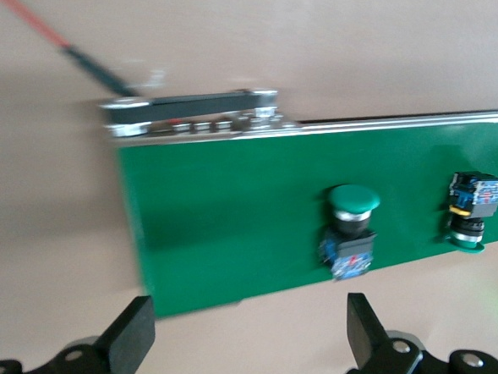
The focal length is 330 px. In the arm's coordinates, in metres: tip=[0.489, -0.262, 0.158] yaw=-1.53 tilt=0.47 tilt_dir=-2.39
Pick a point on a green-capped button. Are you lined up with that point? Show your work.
Green-capped button: pixel (353, 199)
Going straight down, the gripper lands at: (217, 208)
Offset right in the image ~ 0.111 m
Offset up in the image ~ -0.008 m, after correcting for the viewing angle (in raw pixels, the point is above the landing spot)
Image right, in the arm's axes = (cos(yaw), sin(yaw)) = (cos(-1.53), sin(-1.53)) = (0.041, -0.999)
Image up, in the arm's axes = (-sin(yaw), cos(yaw)) = (0.999, 0.041)
Move = offset right * image right + offset up * image up = 0.111 * (0.041, -0.999) + (-0.008) * (0.999, 0.041) = (-0.003, -0.111) m
New position = tip + move = (0.489, -0.262) + (-0.003, -0.111) = (0.486, -0.373) m
Length of the move = sqrt((-0.003)**2 + (-0.111)**2) = 0.111 m
Lined up (within 0.02 m)? 0.111 >= 0.02, so no
